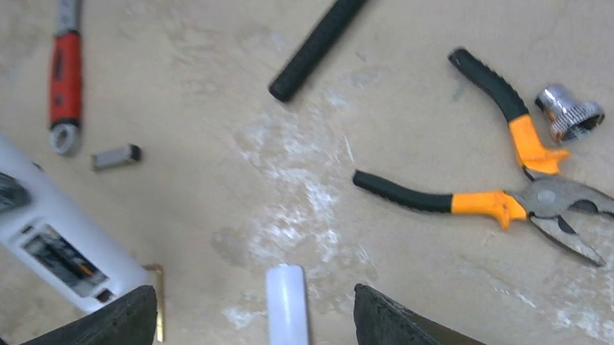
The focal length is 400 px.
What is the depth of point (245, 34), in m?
0.324
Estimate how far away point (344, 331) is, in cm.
25.4
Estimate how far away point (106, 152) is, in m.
0.359
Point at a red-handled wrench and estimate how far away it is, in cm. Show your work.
Location: (66, 59)
Opposite edges: (50, 77), (81, 77)
Apparent size = 81 - 50 = 31 px
Physical size ≈ 3.2 cm
Depth = focal length · physical size / apparent size = 400 · 3.2 / 31 = 41.3 cm
